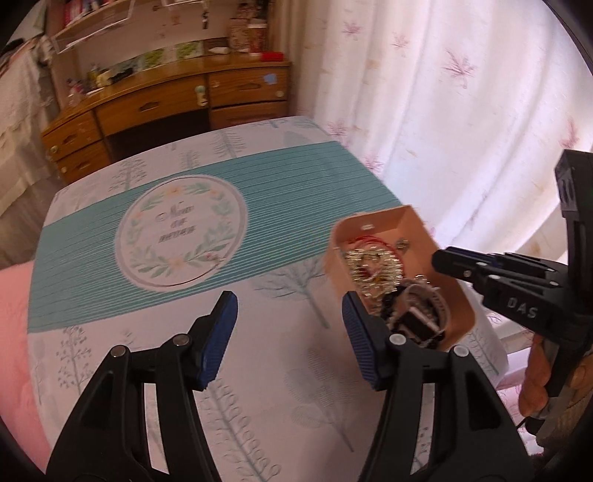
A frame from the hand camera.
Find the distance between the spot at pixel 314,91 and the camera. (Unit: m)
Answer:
~0.659m
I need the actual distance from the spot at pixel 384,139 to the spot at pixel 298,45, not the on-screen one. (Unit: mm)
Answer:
~572mm
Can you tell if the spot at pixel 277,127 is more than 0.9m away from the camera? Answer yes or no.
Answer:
no
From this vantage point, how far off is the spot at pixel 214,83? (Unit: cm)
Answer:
~71.9cm
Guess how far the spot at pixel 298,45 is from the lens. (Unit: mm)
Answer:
~685mm
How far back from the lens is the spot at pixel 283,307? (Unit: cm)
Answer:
~23.2cm
